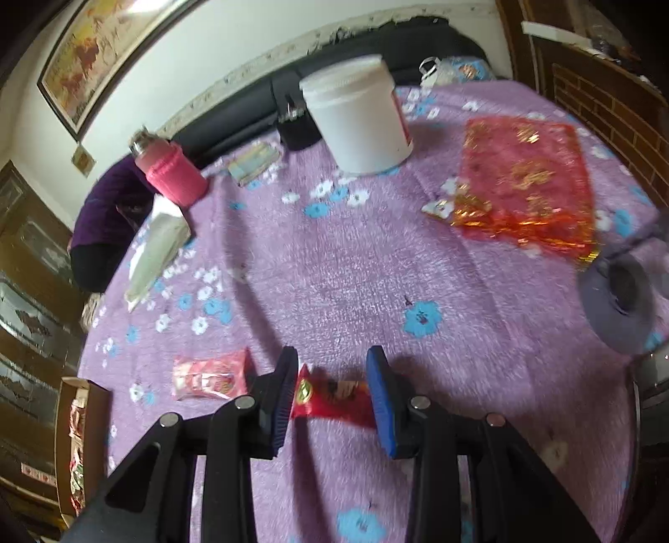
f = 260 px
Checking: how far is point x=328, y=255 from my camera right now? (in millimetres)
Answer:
193 millimeters.
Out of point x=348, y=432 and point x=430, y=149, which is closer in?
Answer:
Point x=348, y=432.
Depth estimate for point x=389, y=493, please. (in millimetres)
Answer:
96 millimeters.
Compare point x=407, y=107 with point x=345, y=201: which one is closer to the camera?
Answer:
Point x=345, y=201.
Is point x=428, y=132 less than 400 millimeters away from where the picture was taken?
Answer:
Yep.
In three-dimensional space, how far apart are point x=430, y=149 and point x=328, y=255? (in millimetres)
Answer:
154 millimeters.
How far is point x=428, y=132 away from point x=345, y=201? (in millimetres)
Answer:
136 millimeters.
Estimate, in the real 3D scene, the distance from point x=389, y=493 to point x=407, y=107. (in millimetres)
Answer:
410 millimeters.
